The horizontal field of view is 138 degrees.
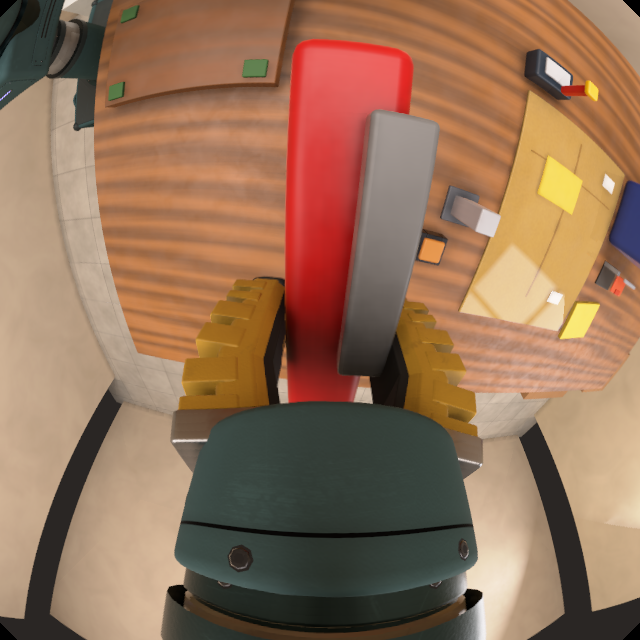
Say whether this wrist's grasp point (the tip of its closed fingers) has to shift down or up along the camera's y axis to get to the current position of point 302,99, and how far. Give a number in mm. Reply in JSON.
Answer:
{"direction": "up", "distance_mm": 64}

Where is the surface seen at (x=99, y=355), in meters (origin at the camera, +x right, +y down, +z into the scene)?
(-1.823, 0.293, 1.650)

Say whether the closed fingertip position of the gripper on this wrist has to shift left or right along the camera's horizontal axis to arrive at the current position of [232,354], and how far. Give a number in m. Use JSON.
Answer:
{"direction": "left", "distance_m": 0.030}

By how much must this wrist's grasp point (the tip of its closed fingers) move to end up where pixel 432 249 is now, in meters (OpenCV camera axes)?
(0.174, -0.115, 0.266)

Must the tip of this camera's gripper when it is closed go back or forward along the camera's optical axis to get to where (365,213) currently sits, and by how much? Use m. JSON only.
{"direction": "back", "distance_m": 0.054}

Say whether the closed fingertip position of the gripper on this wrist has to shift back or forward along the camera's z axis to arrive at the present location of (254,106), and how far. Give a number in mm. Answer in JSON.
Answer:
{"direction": "forward", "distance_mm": 172}

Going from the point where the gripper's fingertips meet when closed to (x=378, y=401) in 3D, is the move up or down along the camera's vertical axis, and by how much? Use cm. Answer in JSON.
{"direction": "down", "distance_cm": 2.8}

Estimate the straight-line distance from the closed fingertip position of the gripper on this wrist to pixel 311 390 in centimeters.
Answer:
3.2

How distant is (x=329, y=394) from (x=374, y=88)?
0.410 feet

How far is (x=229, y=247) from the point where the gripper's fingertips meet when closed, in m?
0.373

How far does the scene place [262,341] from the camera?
3.24 inches

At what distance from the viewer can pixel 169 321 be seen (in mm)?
531

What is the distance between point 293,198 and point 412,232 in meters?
0.036

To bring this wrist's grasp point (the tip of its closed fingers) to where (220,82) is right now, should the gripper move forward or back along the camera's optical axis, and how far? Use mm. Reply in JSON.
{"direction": "forward", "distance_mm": 123}

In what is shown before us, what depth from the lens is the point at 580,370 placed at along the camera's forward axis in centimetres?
62.6

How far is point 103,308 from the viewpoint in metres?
1.429

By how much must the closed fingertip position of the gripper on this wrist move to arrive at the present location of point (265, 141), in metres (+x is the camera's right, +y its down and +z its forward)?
(-0.084, -0.266, 0.206)

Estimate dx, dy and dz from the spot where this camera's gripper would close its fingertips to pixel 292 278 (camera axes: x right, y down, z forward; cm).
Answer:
(-1.3, -1.8, -2.8)

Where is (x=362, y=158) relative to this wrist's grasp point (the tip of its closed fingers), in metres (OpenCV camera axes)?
(0.008, -0.047, -0.056)

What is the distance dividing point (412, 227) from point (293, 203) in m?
0.036
